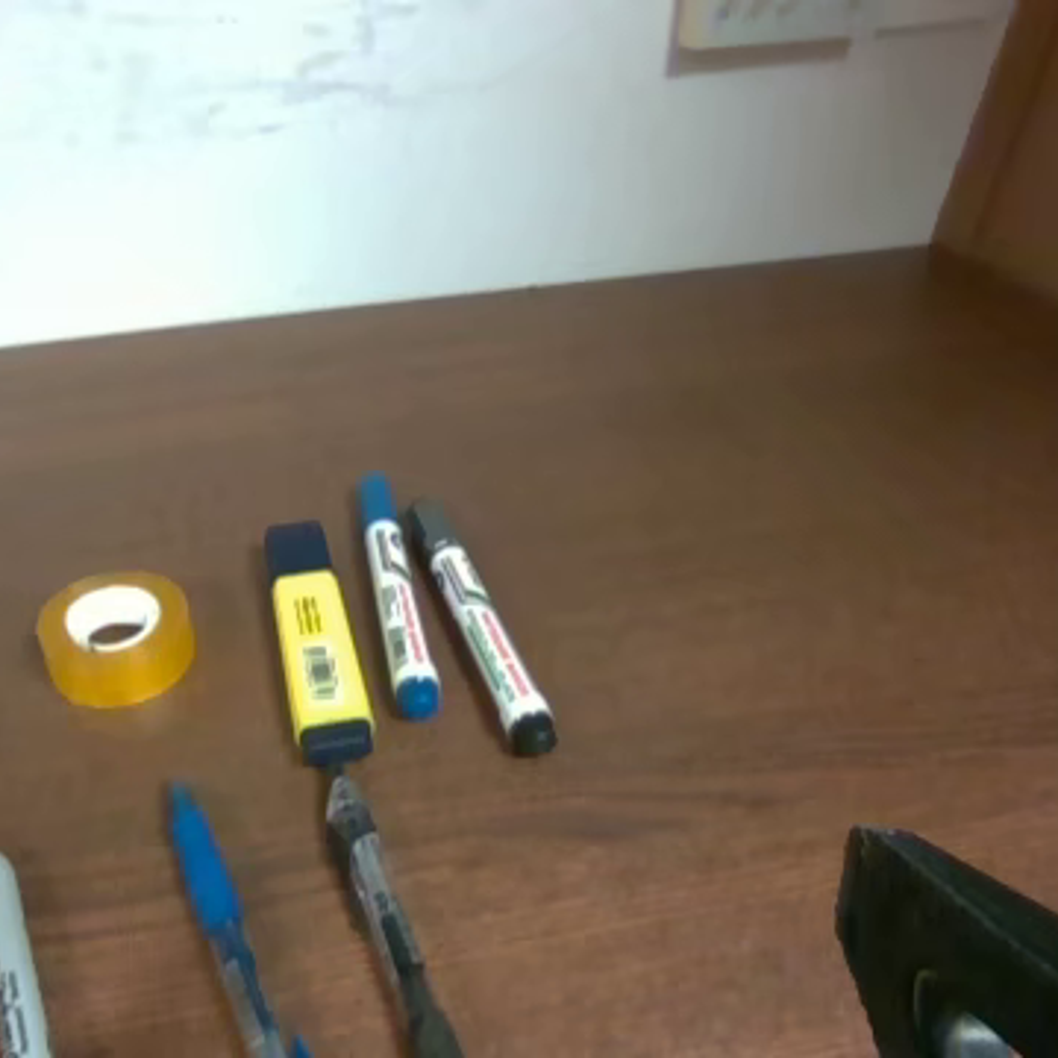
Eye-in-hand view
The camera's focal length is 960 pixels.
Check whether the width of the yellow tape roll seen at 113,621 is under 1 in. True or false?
False

